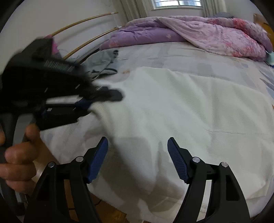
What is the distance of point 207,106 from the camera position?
0.691ft

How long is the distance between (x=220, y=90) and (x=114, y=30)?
2653 mm

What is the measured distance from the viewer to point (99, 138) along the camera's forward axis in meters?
0.266

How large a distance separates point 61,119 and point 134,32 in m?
0.980

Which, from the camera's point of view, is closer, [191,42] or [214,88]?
[214,88]

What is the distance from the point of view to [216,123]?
17.7cm

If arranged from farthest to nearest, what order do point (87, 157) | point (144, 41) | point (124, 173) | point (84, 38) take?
1. point (84, 38)
2. point (144, 41)
3. point (124, 173)
4. point (87, 157)

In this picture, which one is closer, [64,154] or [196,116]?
[196,116]

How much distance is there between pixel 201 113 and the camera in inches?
7.95

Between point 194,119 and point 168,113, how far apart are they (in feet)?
0.190

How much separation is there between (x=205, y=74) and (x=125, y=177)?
0.399m

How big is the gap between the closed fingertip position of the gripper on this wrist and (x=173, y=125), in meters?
0.090

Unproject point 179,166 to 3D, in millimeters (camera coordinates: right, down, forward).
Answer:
(38, 48, 79)

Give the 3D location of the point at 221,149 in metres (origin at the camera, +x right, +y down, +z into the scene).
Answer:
(0.153, 0.069, 0.138)

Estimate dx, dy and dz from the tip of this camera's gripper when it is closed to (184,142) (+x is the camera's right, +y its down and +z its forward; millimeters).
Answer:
(82, 17, 39)

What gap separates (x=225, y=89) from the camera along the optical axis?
22.9 cm

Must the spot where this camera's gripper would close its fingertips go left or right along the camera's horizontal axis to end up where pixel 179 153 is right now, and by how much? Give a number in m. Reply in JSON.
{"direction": "right", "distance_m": 0.038}

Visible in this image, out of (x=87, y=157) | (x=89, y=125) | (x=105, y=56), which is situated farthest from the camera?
(x=105, y=56)

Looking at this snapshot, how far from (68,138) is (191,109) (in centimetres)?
37.2

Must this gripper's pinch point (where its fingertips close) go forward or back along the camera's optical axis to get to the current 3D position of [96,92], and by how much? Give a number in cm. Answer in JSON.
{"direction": "back", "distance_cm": 3.9}

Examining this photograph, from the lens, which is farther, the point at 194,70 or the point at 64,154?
the point at 194,70

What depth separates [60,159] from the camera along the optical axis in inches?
9.62

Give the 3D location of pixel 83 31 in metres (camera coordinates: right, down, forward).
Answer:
(-1.151, -1.707, 1.547)

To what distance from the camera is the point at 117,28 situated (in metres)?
2.006

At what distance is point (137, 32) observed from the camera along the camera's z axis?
752 mm

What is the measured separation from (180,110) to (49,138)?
0.477m

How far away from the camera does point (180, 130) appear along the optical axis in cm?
18.2
